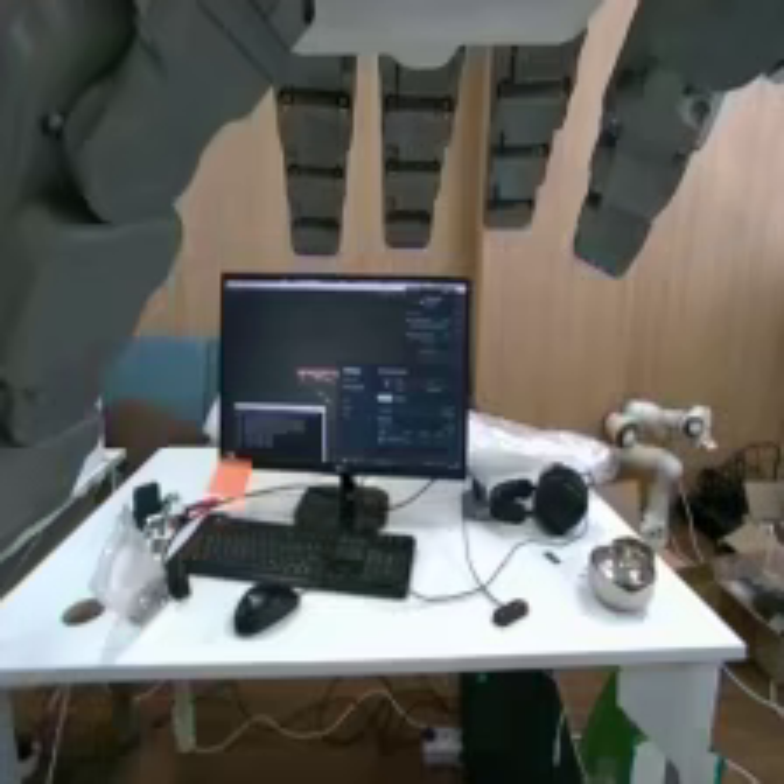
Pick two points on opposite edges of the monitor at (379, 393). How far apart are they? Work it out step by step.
Actual size ≈ 53.3 cm
Edges: (222, 393), (467, 393)
Apparent size = 467 - 222 = 245 px
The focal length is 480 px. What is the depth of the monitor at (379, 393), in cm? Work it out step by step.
Distance = focal length · actual size / apparent size = 480 · 53.3 / 245 = 104.4 cm
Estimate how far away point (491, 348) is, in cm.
245.0
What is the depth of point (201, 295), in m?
2.599
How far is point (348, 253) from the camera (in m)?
2.601
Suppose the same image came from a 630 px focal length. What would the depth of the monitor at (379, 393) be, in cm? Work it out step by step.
Distance = focal length · actual size / apparent size = 630 · 53.3 / 245 = 137.1 cm
